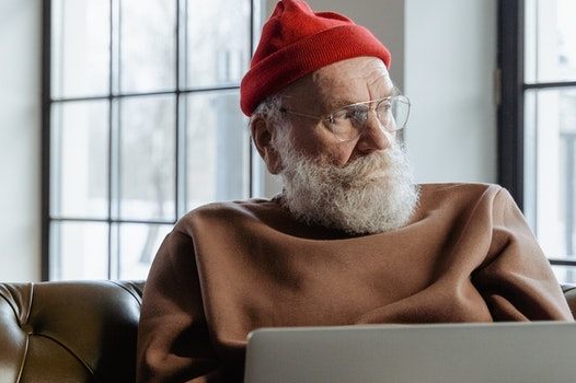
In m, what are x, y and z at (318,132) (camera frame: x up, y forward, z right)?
(0.09, 2.10, 0.05)

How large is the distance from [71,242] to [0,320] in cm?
403

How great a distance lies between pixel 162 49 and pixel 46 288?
3.47 m

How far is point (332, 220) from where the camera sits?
202cm

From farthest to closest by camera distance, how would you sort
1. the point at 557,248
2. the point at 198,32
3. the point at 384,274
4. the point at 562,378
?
the point at 198,32 > the point at 557,248 > the point at 384,274 > the point at 562,378

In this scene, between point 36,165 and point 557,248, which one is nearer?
point 557,248

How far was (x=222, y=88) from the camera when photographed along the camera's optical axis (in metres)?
5.06

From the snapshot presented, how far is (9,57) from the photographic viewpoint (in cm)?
595

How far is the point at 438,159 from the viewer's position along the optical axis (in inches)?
154

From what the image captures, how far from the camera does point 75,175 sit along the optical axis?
19.4 feet

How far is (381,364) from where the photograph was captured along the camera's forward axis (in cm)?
144

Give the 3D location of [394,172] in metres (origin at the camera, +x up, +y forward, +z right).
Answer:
(0.03, 2.04, 0.16)

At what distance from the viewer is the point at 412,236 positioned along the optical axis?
1975 millimetres

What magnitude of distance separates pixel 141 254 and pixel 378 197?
138 inches

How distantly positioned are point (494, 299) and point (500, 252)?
0.07 metres

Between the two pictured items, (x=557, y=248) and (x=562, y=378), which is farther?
(x=557, y=248)

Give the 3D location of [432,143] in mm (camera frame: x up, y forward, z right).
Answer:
(137, 3909, 410)

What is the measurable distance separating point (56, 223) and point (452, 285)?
170 inches

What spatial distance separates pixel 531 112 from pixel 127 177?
208cm

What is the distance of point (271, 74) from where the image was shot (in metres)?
2.12

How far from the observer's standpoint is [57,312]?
1961mm

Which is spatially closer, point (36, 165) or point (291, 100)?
point (291, 100)

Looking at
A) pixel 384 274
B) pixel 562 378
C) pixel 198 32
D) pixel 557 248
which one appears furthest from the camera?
pixel 198 32
